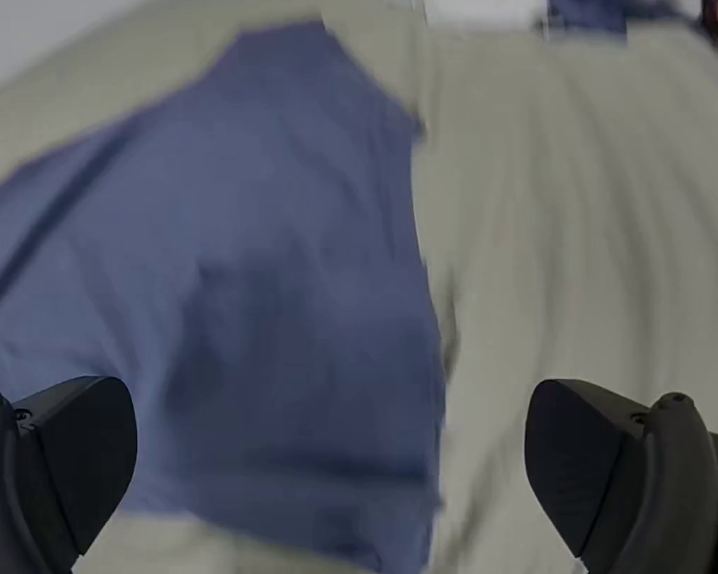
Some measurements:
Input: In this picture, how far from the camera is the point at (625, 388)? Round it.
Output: Estimated at 8in.
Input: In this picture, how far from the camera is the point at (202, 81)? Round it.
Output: Estimated at 17in.
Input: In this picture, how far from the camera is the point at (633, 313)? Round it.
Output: Estimated at 9in.
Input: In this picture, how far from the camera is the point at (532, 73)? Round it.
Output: Estimated at 13in.
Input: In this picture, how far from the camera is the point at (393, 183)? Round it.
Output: Estimated at 12in.
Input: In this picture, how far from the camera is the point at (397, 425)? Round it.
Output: Estimated at 9in.
